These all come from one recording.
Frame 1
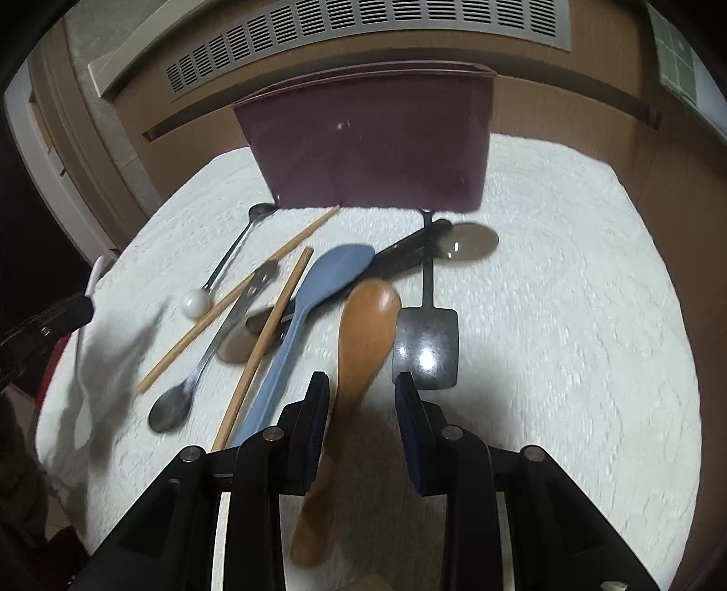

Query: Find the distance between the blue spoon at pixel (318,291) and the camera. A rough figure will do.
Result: The range from the camera to the blue spoon at pixel (318,291) is 15 centimetres.
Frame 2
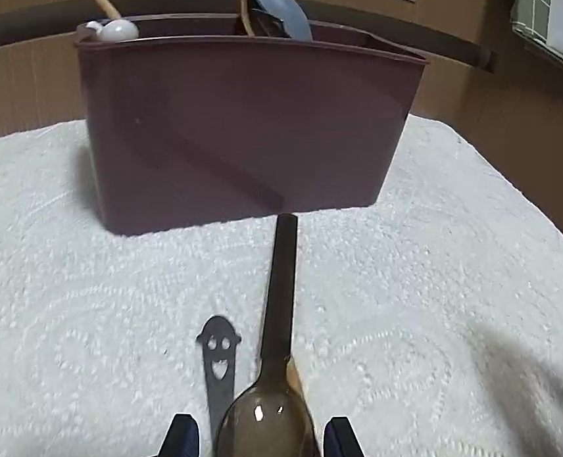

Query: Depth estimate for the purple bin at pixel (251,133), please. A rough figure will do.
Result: Looking through the camera, the purple bin at pixel (251,133) is about 20 centimetres away.
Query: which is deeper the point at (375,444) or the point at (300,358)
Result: Given the point at (375,444) and the point at (300,358), the farther one from the lens is the point at (300,358).
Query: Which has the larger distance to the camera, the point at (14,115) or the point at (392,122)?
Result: Checking the point at (14,115) against the point at (392,122), the farther from the camera turns out to be the point at (14,115).
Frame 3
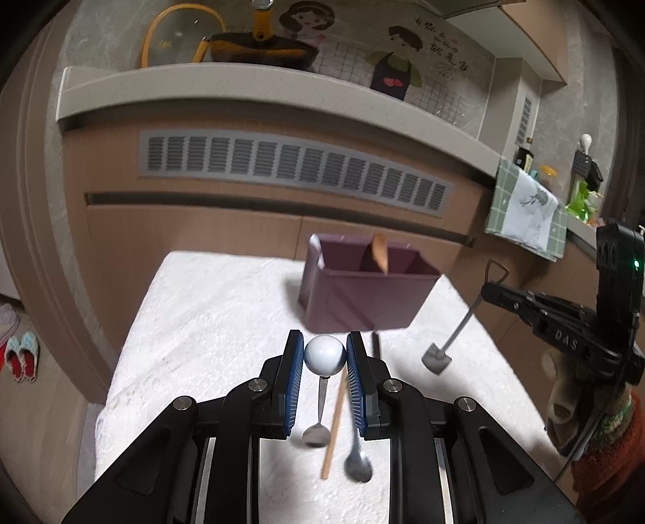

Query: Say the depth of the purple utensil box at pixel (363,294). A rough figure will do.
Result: The purple utensil box at pixel (363,294) appears at a camera distance of 31 centimetres.
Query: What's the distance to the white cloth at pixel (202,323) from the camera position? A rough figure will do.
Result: From the viewpoint of this photo, the white cloth at pixel (202,323) is 29 centimetres away.
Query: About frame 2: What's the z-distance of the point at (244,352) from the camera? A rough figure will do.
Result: The camera depth at the point at (244,352) is 16 centimetres.
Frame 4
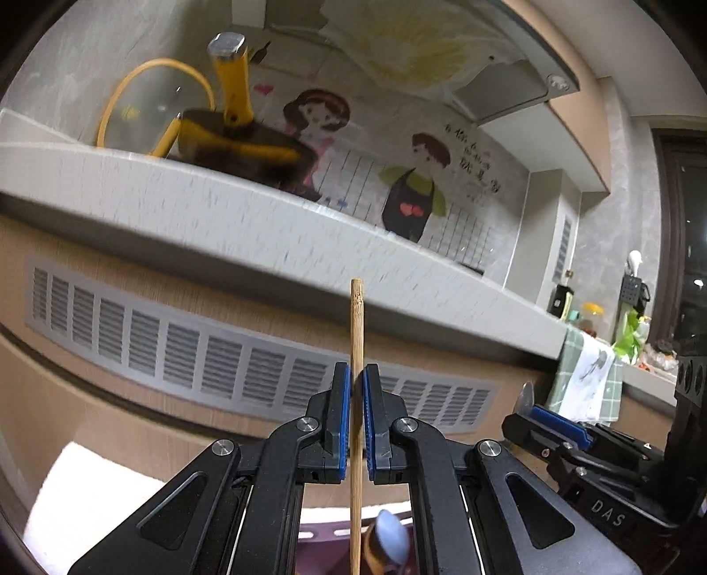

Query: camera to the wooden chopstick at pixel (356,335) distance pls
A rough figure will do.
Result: The estimated depth of the wooden chopstick at pixel (356,335) from the camera is 13 centimetres.
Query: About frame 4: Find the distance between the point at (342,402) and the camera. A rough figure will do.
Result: The distance from the camera to the point at (342,402) is 9 centimetres.
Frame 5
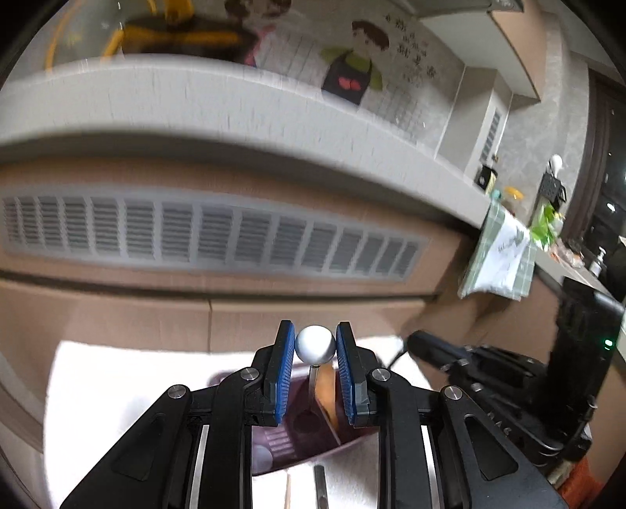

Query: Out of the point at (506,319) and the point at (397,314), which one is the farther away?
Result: Between the point at (397,314) and the point at (506,319), the one that lies farther from the camera is the point at (506,319).
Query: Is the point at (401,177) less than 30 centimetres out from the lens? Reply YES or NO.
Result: YES.
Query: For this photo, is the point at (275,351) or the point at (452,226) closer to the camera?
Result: The point at (275,351) and the point at (452,226) differ in depth, and the closer of them is the point at (275,351).
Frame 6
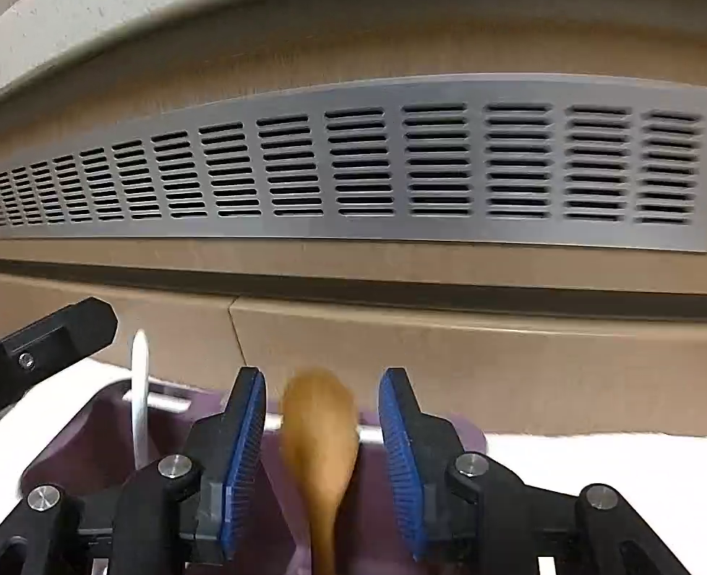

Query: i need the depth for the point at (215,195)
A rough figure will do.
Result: In this image, the depth of the point at (215,195) is roughly 25 centimetres.
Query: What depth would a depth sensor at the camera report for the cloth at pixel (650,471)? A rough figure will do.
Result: From the lens, the cloth at pixel (650,471) is about 22 centimetres away.
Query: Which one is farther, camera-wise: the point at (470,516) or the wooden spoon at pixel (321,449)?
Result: Of the point at (470,516) and the wooden spoon at pixel (321,449), the one with the larger depth is the wooden spoon at pixel (321,449).
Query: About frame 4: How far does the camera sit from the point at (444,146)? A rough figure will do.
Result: The camera's distance to the point at (444,146) comes out to 82 centimetres.
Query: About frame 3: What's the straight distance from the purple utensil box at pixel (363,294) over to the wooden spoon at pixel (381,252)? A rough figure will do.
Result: The Euclidean distance from the purple utensil box at pixel (363,294) to the wooden spoon at pixel (381,252) measures 8 centimetres.
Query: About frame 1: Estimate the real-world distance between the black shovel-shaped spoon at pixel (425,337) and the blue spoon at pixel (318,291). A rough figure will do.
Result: The distance of the black shovel-shaped spoon at pixel (425,337) from the blue spoon at pixel (318,291) is about 6 centimetres.
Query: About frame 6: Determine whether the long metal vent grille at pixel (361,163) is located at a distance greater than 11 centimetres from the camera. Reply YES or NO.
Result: YES.
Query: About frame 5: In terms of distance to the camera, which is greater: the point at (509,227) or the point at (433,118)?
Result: Given the point at (509,227) and the point at (433,118), the farther one from the lens is the point at (433,118).
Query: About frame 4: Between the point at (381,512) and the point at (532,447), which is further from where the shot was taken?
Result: As for the point at (532,447) and the point at (381,512), the farther away is the point at (381,512).
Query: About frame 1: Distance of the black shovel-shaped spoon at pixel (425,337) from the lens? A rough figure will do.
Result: Looking through the camera, the black shovel-shaped spoon at pixel (425,337) is about 13 centimetres away.
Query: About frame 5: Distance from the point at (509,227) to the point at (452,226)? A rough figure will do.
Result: The point at (452,226) and the point at (509,227) are 19 centimetres apart.
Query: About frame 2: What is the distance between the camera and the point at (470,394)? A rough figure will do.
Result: The camera sees the point at (470,394) at a depth of 16 centimetres.
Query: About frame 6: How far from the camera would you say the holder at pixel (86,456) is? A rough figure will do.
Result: The camera depth at the holder at pixel (86,456) is 18 centimetres.
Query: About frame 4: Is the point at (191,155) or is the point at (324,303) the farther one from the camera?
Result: Comparing the point at (191,155) with the point at (324,303), the object at greater depth is the point at (191,155).
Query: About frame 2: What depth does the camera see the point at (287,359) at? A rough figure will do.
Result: The depth of the point at (287,359) is 15 centimetres.
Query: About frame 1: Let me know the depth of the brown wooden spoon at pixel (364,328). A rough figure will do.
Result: The brown wooden spoon at pixel (364,328) appears at a camera distance of 14 centimetres.
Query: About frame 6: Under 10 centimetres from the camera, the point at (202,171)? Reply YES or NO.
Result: NO.
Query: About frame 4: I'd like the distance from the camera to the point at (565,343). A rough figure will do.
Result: From where the picture was taken, the point at (565,343) is about 32 centimetres away.
